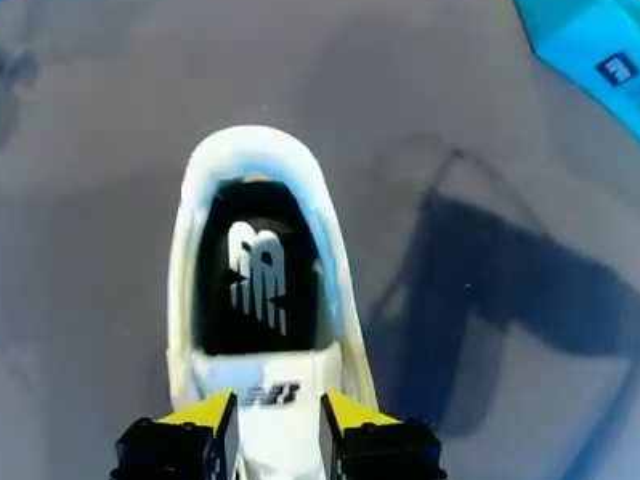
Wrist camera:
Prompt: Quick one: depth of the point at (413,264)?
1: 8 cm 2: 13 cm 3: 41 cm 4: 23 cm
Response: 4

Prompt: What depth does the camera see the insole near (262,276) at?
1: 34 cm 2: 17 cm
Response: 2

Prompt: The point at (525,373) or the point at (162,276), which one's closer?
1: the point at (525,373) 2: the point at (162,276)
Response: 2

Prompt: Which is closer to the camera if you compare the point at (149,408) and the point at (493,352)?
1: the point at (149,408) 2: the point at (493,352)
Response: 1

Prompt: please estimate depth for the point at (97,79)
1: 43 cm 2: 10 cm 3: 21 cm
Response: 3

